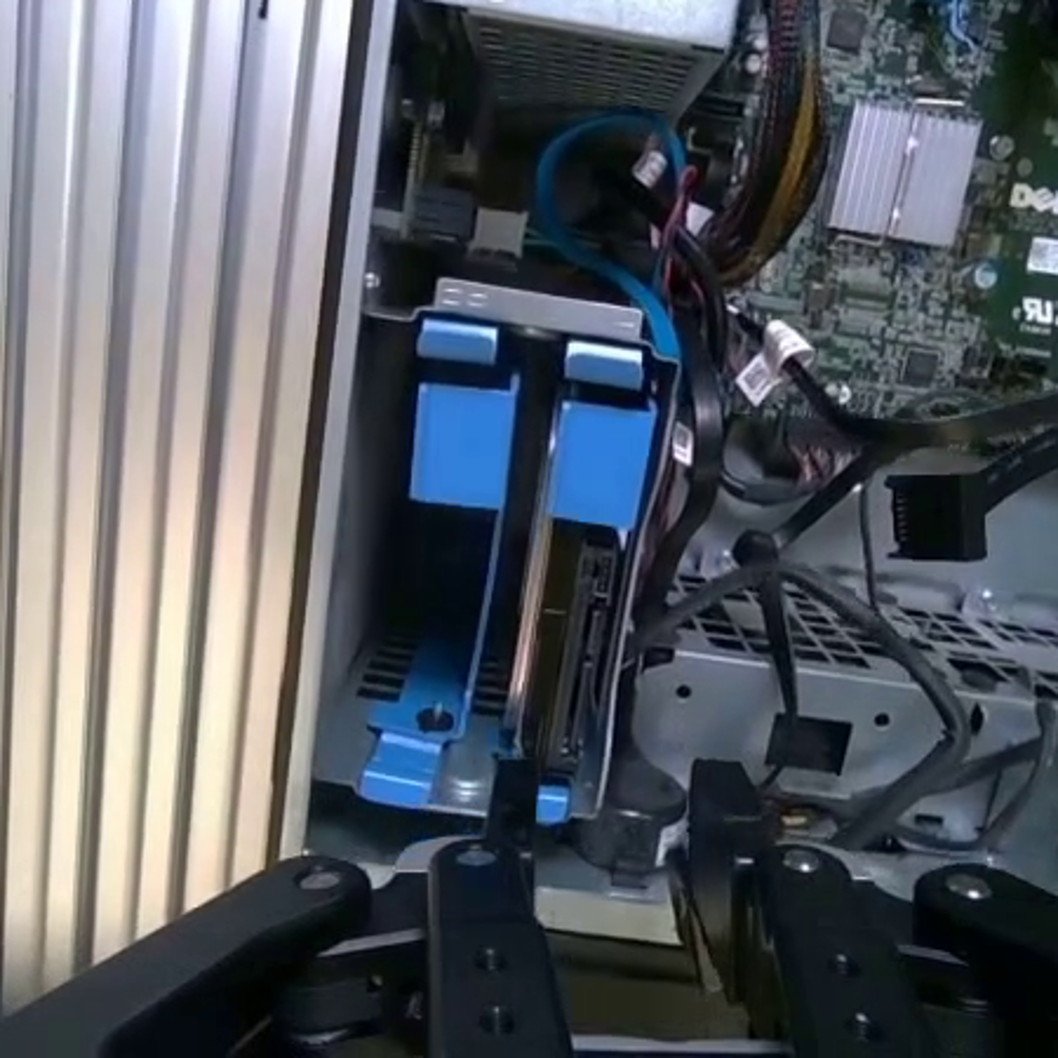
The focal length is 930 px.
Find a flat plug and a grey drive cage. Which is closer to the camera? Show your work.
Flat plug: pixel (932, 509), depth ≈ 14.6 cm
Grey drive cage: pixel (490, 302), depth ≈ 19.4 cm
Comparison: 14.6 < 19.4
Answer: flat plug
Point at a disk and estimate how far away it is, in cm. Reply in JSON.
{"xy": [579, 612], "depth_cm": 21.5}
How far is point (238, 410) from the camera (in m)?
0.354
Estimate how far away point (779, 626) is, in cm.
27.0
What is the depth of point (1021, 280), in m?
0.325
